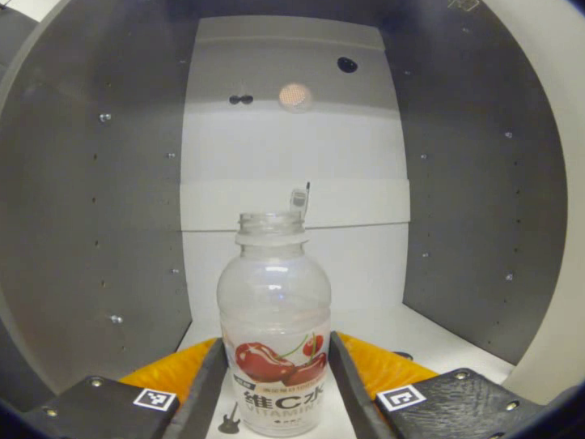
Q1. What distance is point column 426, row 364 from the camera at?
A) 11.7 cm B) 22.8 cm
A1. B

Q2. How much extra distance from the camera does the white shelf at column 409, row 333 have compared with the grey cabinet at column 84, row 191?
A) 80.4 cm B) 8.8 cm C) 38.4 cm D) 18.3 cm
A2. D

Q3. the depth at point column 441, row 239?
A) 199.5 cm B) 58.1 cm C) 107.6 cm D) 31.3 cm
A3. D

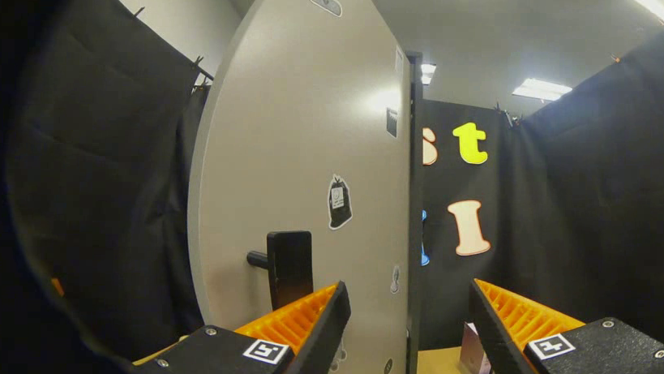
Q4. What distance is point column 476, row 274 from the camera at?
A) 370.7 cm B) 240.5 cm C) 156.0 cm D) 101.2 cm
A4. D

Q5. the depth at point column 451, row 255?
A) 186.0 cm B) 106.3 cm C) 325.4 cm D) 60.8 cm
A5. B

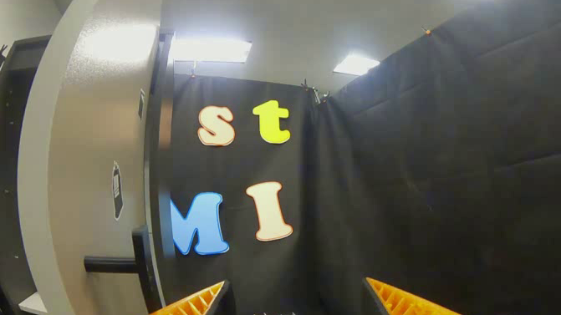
Q6. What distance is point column 191, row 244 from the camera at?
A) 106.3 cm B) 66.1 cm
A6. A

Q7. the depth at point column 451, row 92?
A) 69.5 cm B) 100.2 cm
A7. A

